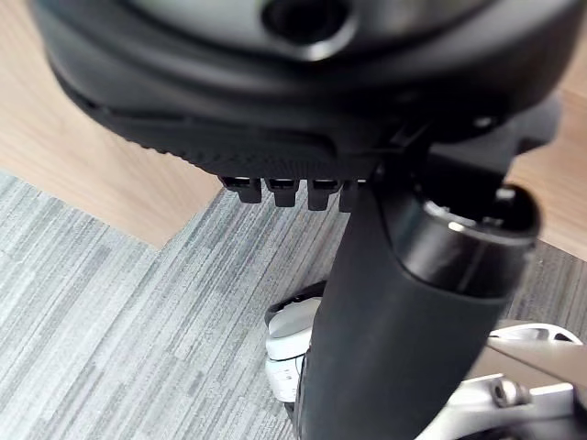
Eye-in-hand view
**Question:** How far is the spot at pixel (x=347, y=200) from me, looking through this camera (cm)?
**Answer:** 12.0

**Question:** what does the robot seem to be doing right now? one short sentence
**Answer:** No clear task is visible; the camera is just looking down past black hardware toward a grey striped floor.

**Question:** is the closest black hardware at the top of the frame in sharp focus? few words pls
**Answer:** No, it's blurry.

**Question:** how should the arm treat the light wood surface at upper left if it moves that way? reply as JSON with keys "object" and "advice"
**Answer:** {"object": "light wood surface at upper left", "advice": "treat it as an obstacle, approach slowly and avoid hitting its edge"}

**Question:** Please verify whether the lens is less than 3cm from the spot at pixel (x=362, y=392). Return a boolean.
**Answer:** false

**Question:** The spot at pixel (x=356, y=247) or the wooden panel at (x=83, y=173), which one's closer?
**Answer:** spot at pixel (x=356, y=247)

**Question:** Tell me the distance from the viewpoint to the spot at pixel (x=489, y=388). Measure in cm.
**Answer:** 11.0

